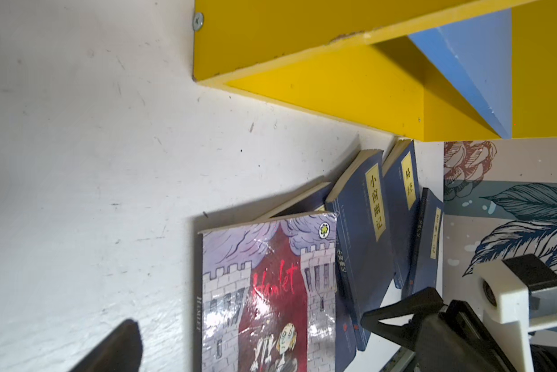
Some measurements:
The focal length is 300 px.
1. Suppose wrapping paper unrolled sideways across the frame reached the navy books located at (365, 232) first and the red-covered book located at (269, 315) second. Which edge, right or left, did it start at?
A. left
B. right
B
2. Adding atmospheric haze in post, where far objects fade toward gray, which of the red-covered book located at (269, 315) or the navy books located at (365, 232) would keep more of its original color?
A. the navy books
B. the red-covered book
B
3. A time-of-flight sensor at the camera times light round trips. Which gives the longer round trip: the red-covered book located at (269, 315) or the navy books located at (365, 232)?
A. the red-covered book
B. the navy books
B
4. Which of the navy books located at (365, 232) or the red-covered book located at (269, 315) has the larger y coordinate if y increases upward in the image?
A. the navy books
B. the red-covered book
A
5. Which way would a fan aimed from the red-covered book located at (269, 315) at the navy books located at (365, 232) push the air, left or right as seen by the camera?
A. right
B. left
A
